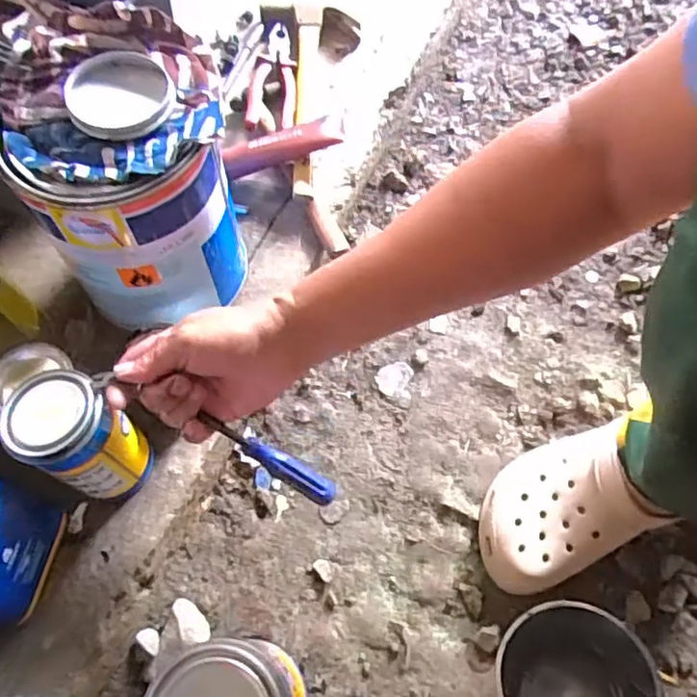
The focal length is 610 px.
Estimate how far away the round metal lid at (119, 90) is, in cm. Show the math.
Edge pixels: (63, 96), (176, 96)
Actual span ≈ 8.6 cm
Span in the image = 176 - 63 = 113 px
Distance = focal length · actual span / span in the image = 610 · 8.6 / 113 = 46.4 cm
